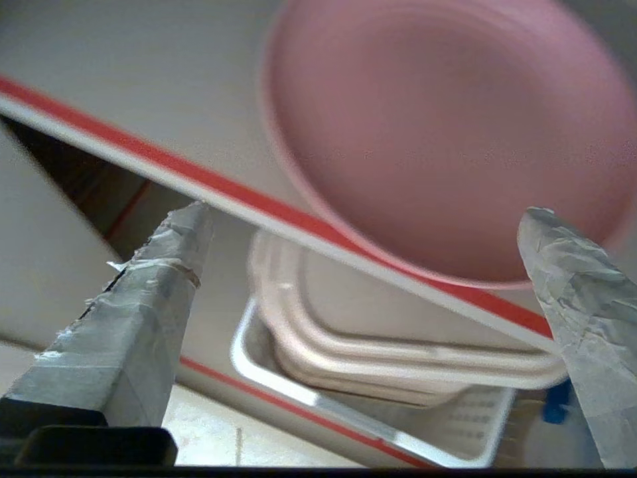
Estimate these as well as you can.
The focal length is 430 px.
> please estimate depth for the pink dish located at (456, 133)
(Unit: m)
0.226 m
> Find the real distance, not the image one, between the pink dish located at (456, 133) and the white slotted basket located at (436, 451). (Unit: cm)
28.8 cm
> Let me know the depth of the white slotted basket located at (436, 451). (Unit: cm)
37.5 cm
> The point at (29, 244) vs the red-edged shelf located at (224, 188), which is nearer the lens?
the red-edged shelf located at (224, 188)
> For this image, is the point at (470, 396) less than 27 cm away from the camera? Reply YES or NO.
NO
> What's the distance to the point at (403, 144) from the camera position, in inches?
8.5 in
